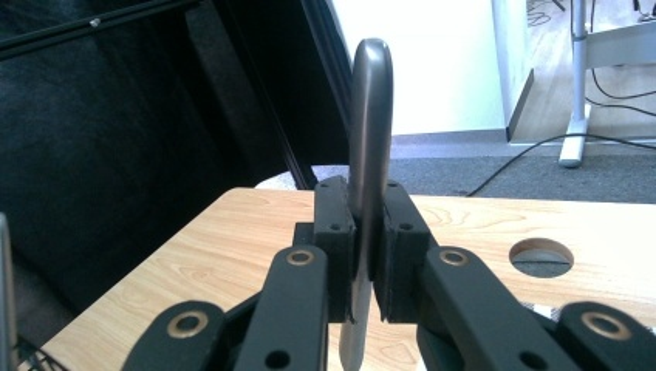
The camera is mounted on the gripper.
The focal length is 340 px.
Which lies at a shorter distance from the camera: point (263, 122) or point (51, 167)? Answer in a sentence. Point (51, 167) is in front.
Tell me: point (34, 268) or point (269, 153), which is nearer the camera? Answer in a sentence. The closer one is point (34, 268).
How far is point (285, 204) from point (34, 268)? Answer in a sentence. It's about 0.96 metres.
how far away is point (287, 44) from the camera in this shot
Tell me briefly. Maybe 1.34 metres.
How far away does point (285, 204) sit from the point where this was shot? Tell me briefly. 0.55 metres from the camera.
How far does point (478, 136) sit from point (269, 153)? Tell me briefly. Around 1.03 metres, point to point.
How far does the camera sit from point (478, 136)? Tell me briefly. 1.65 metres or so.
how far apart point (263, 122) and point (287, 44)
Tell me briefly. Estimated: 0.38 metres.
